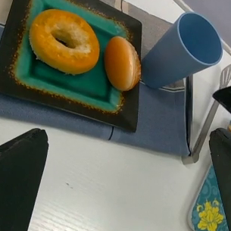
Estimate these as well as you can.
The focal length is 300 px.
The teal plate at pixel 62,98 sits 39 centimetres from the camera.
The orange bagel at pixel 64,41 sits 41 centimetres from the camera.
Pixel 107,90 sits 44 centimetres from the camera.
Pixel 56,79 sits 40 centimetres from the camera.
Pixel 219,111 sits 59 centimetres from the camera.
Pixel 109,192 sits 41 centimetres from the camera.
